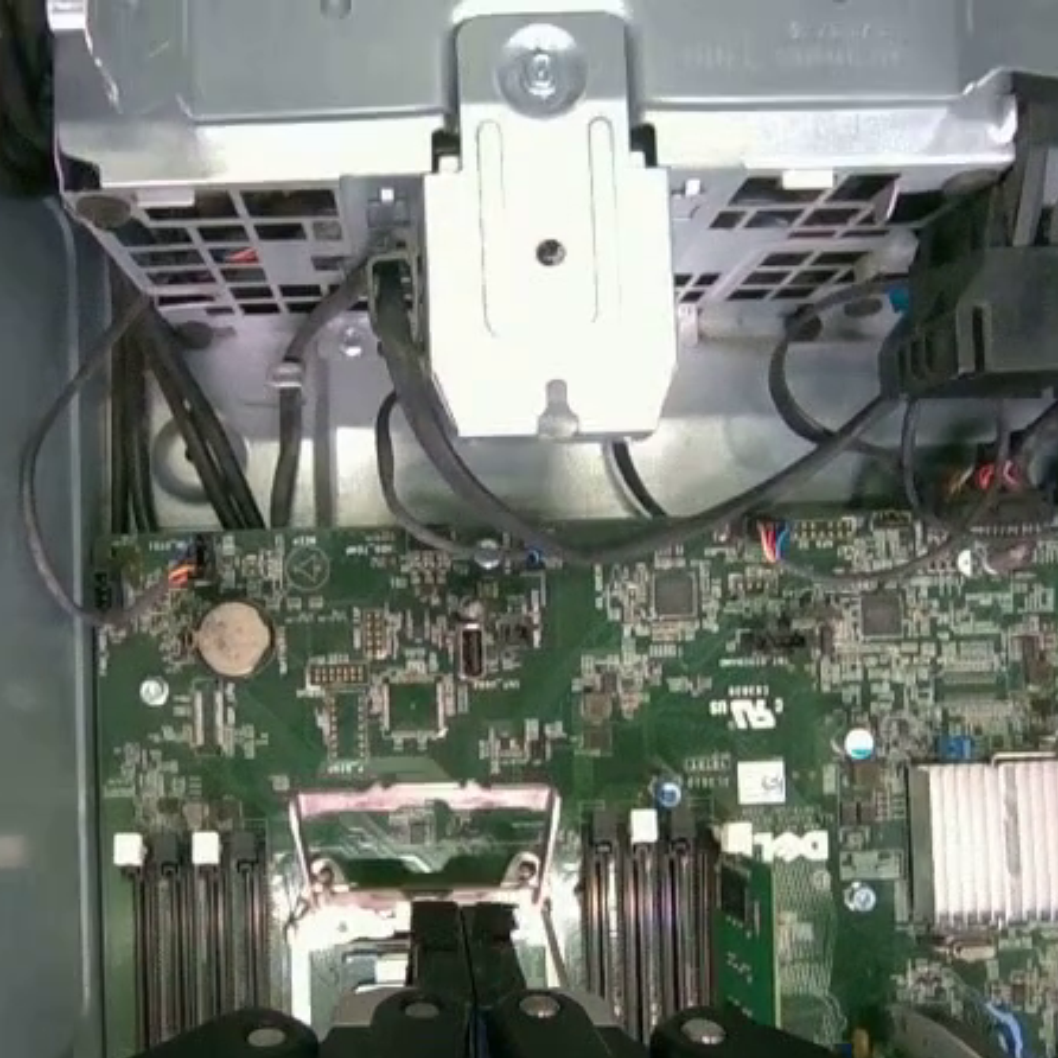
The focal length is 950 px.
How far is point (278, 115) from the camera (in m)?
0.18
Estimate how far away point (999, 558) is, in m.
0.26
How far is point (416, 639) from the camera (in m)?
0.26
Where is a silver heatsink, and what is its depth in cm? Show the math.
Location: (1002, 831)
Edges: (999, 764), (1006, 923)
Size in pixels = √((1006 − 999)² + (923 − 764)²) = 159 px
Real size ≈ 4.3 cm
Distance = focal length × real size ÷ size in pixels = 950 × 4.3 ÷ 159 = 25.7 cm
